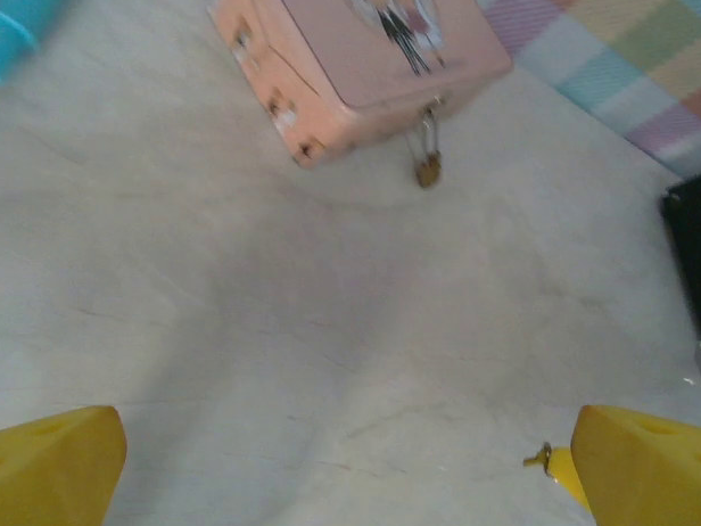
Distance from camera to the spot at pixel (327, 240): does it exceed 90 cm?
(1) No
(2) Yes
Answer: (1) No
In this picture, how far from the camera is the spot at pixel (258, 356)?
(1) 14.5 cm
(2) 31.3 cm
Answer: (2) 31.3 cm
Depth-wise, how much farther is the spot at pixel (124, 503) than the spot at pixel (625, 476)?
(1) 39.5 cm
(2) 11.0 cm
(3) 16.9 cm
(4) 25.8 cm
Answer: (3) 16.9 cm
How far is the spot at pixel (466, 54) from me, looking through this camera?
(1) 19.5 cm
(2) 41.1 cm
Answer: (2) 41.1 cm
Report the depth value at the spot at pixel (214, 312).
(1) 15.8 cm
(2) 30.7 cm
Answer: (2) 30.7 cm
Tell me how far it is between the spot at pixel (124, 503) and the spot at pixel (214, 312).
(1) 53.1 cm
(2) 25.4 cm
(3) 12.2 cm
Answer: (3) 12.2 cm
